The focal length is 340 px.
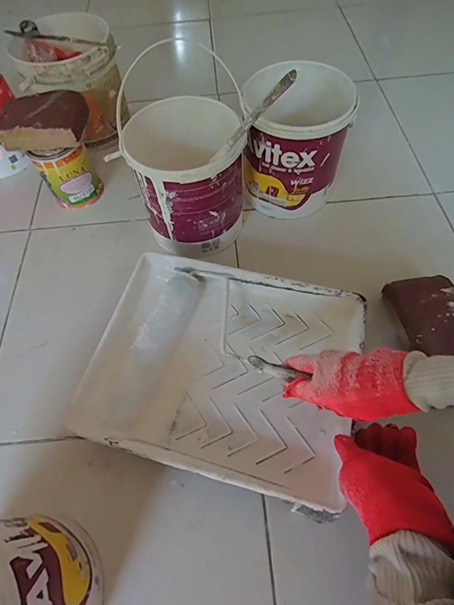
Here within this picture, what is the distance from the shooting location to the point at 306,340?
0.51 m

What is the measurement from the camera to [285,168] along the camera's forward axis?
1.837 ft

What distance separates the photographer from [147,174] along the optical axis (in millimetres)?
481

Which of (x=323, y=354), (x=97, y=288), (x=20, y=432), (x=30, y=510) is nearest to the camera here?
(x=323, y=354)

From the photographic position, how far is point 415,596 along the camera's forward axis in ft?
0.82

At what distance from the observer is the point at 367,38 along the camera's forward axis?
1.23m

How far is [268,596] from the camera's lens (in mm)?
399

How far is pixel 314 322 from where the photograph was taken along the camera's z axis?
20.30 inches

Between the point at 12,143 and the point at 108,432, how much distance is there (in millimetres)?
508

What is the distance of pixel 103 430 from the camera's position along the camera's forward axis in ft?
1.42

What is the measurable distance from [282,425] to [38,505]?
0.32m

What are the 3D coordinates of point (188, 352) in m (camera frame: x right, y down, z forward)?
(-0.057, 0.074, 0.501)

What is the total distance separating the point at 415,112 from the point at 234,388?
3.859 feet

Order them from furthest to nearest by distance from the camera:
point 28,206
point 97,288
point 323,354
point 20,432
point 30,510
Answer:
1. point 28,206
2. point 97,288
3. point 20,432
4. point 30,510
5. point 323,354

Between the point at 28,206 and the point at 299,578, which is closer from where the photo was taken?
the point at 299,578

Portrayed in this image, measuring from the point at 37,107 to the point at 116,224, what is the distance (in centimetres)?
22.6

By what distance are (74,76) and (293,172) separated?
1.481ft

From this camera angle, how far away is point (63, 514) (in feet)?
1.43

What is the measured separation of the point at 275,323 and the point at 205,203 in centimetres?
21.1

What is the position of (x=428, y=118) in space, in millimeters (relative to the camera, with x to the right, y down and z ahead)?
(664, -605, 1131)

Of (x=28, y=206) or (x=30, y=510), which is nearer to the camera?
(x=30, y=510)

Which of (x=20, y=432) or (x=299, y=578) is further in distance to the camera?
(x=20, y=432)

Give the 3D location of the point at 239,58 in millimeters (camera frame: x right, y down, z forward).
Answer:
(45, -854, 1205)
